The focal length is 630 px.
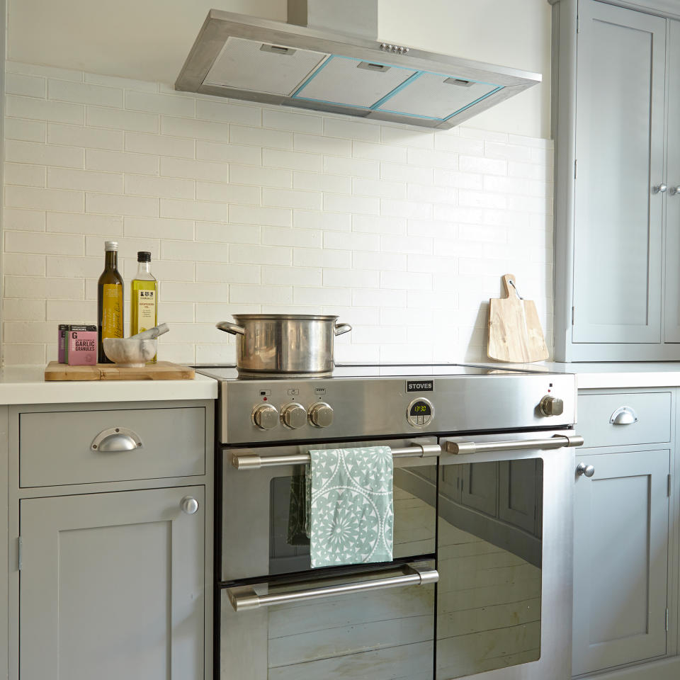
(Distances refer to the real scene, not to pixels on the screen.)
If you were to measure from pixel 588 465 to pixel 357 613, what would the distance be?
0.89 meters

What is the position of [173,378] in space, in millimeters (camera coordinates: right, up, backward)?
(-401, -93, -1525)

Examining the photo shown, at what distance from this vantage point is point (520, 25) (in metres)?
2.67

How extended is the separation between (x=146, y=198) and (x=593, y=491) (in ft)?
5.76

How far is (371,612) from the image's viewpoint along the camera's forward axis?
1673 millimetres

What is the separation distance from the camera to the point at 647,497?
2.12 m

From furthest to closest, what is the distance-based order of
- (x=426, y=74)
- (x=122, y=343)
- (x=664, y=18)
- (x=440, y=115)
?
(x=664, y=18) → (x=440, y=115) → (x=426, y=74) → (x=122, y=343)

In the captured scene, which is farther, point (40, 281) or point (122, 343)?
point (40, 281)

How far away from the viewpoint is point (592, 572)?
203cm

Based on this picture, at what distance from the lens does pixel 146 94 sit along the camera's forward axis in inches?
83.2

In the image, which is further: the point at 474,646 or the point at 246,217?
the point at 246,217

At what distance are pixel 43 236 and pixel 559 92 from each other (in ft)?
6.99

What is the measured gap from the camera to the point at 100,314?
5.99 ft

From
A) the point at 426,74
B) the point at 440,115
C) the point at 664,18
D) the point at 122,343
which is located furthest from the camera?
the point at 664,18

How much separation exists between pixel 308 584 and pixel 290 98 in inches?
63.0

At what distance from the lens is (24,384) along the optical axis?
1.37m

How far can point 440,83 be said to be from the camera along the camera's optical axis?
208 centimetres

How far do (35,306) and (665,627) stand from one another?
2.33m

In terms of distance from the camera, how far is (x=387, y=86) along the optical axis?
210 centimetres

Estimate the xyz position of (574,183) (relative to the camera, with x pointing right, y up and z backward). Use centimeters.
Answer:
(99, 66, -266)

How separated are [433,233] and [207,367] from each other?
1065 millimetres

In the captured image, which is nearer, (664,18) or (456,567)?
(456,567)

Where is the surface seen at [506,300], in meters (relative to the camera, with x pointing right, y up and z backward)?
(0.69, 0.16, -2.61)
